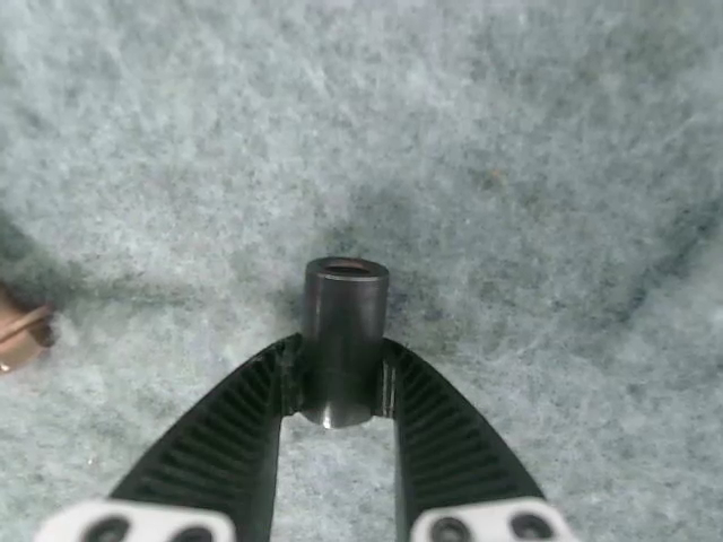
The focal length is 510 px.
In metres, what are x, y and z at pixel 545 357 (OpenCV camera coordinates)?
(0.044, 0.022, 0.131)

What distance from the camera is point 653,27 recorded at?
10.5cm

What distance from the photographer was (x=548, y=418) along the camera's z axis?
5.39 inches

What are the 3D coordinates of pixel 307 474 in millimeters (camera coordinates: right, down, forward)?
(-18, 58, 146)

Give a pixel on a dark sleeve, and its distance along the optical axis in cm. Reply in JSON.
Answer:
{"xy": [345, 322], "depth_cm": 10.9}

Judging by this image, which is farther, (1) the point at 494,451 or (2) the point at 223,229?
(2) the point at 223,229

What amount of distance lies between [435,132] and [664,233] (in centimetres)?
5.9

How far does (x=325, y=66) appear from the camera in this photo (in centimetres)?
10.9

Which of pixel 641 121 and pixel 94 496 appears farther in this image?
pixel 94 496

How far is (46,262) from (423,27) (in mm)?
104

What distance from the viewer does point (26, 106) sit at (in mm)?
112

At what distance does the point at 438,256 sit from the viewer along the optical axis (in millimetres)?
123

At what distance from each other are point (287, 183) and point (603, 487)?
12.0 cm

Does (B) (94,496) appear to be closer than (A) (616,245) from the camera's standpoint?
No

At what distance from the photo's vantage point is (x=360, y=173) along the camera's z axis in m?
0.117

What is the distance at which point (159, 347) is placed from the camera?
5.20 inches

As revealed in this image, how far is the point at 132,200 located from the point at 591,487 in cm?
14.3

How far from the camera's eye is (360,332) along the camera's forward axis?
0.362ft
